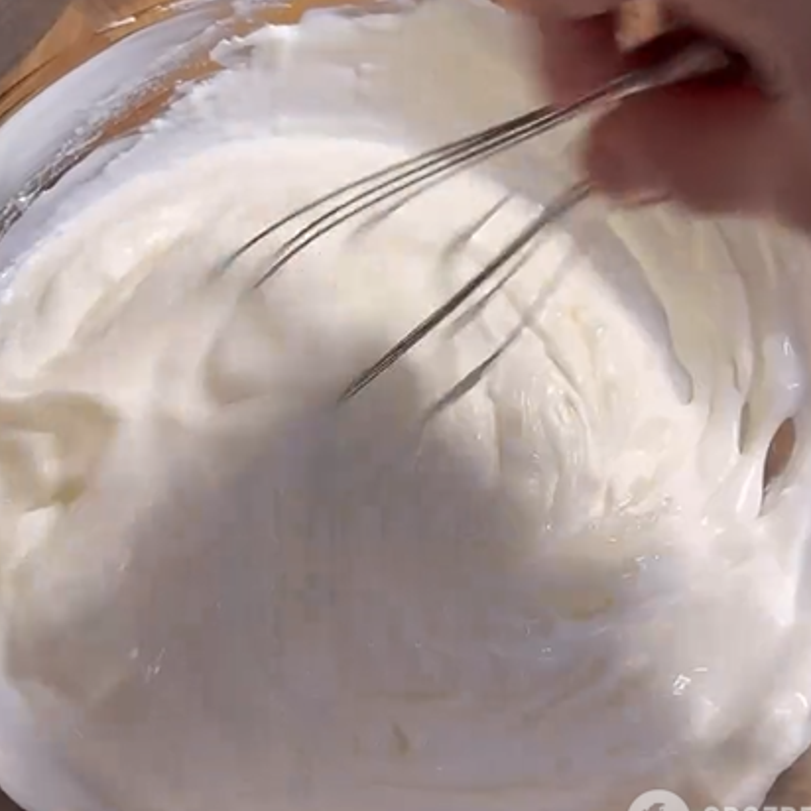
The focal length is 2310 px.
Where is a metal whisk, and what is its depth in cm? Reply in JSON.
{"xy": [469, 154], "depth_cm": 49.1}
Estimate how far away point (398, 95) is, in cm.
54.8
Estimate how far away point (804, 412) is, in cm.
50.3
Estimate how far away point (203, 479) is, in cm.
48.6
